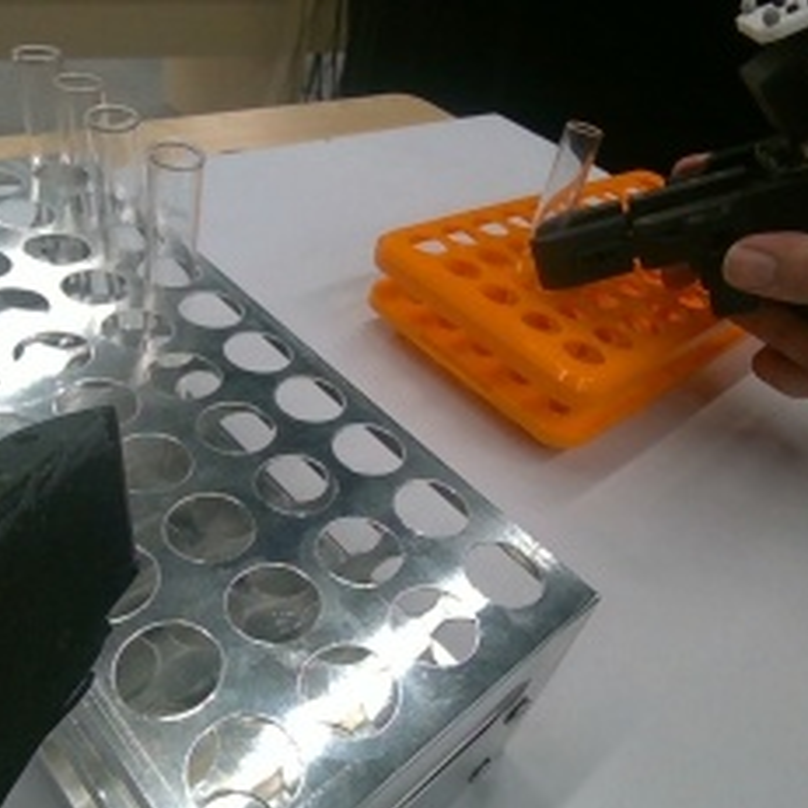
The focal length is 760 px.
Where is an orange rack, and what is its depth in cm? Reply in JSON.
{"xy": [568, 358], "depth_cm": 29.5}
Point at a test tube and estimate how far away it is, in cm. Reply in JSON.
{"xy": [173, 155], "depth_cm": 20.8}
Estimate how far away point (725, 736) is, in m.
0.240
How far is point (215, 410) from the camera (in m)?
0.191
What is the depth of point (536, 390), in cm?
31.5
